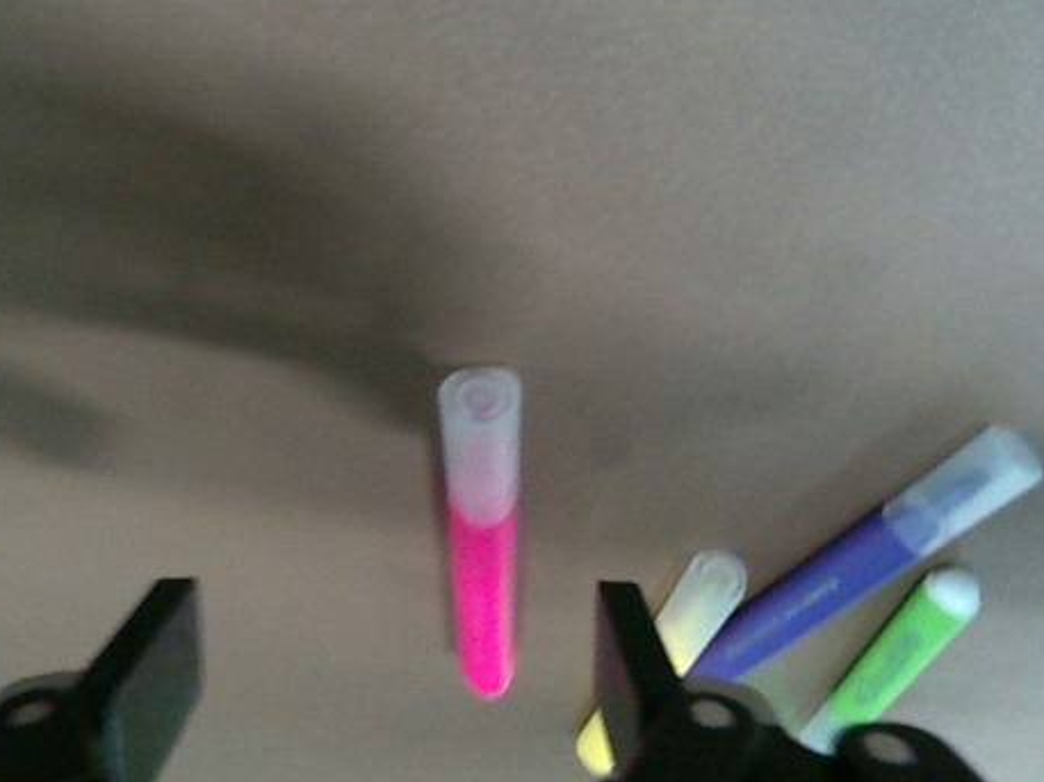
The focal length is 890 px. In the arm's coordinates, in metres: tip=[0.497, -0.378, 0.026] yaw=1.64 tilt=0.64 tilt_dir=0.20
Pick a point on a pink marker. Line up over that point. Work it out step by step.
Pink marker: pixel (486, 550)
Where the gripper would land: (384, 489)
Offset right in the picture ≈ 0.022 m
Offset up in the picture ≈ -0.017 m
Picture right, in the arm's axes = (cos(yaw), sin(yaw)) = (cos(1.64), sin(1.64)) = (-0.069, 0.998)
Picture up, in the arm's axes = (-sin(yaw), cos(yaw)) = (-0.998, -0.069)
Move = offset right * picture right + offset up * picture up = 0.022 * (-0.069, 0.998) + (-0.017) * (-0.998, -0.069) = (0.015, 0.023) m
Goal = tip + move = (0.497, -0.378) + (0.015, 0.023) = (0.512, -0.355) m
Length of the move = sqrt(0.015^2 + 0.023^2) = 0.027 m
Already lined up (within 0.02 m)? 0.027 >= 0.02, so no
